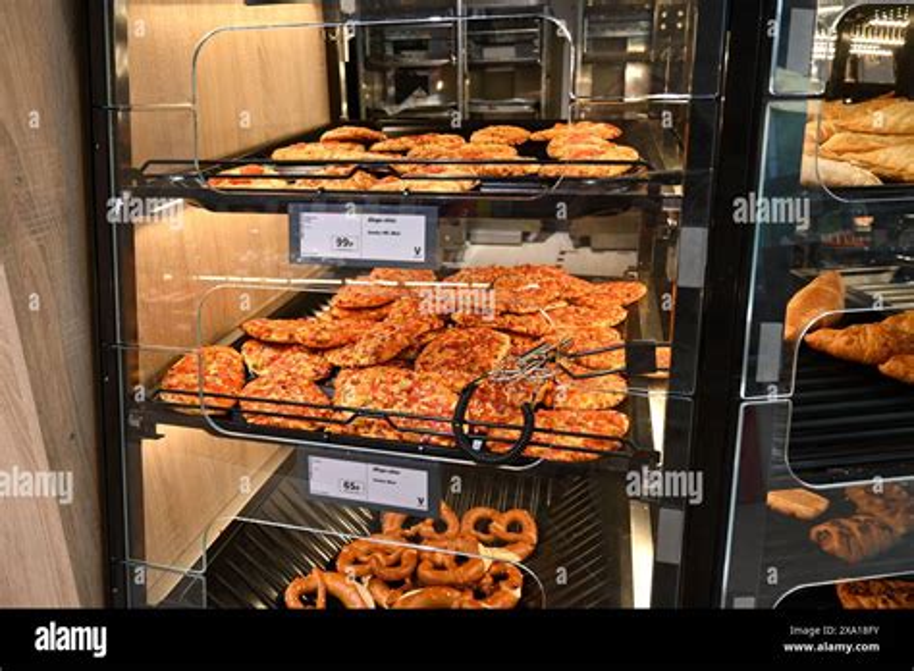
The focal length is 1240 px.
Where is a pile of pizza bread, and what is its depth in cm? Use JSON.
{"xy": [430, 363], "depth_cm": 140.2}
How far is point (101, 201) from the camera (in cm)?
131.1
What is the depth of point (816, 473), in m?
1.245
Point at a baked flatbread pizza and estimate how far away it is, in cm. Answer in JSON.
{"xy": [592, 162], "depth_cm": 119.9}
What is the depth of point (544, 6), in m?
1.233
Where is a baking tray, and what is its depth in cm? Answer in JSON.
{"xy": [450, 205], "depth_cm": 124.0}
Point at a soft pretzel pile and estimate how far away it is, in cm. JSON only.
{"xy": [427, 563], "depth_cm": 144.0}
